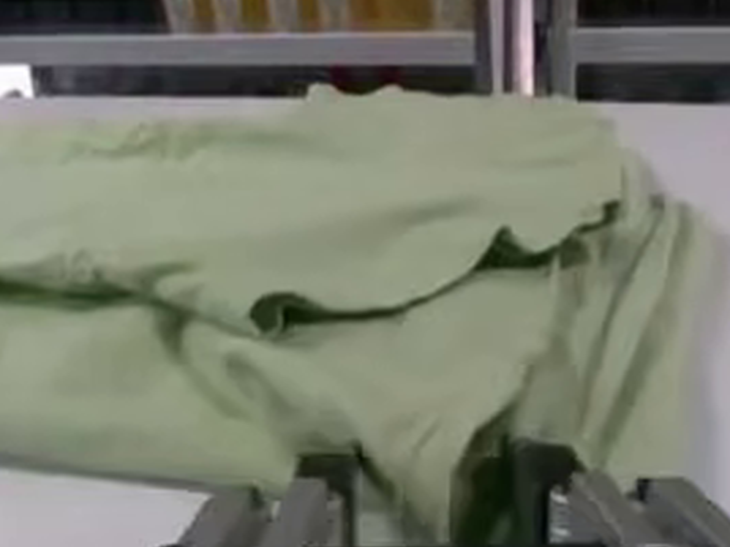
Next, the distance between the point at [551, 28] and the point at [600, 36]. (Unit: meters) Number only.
0.057
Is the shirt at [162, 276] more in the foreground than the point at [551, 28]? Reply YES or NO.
YES.
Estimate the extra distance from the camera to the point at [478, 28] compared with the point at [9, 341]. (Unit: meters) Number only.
0.643
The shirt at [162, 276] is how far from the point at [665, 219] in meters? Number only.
0.209
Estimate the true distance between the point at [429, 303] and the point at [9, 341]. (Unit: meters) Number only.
0.160
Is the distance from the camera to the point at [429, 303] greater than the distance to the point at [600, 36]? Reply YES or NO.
NO.
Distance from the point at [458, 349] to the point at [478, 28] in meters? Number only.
0.747
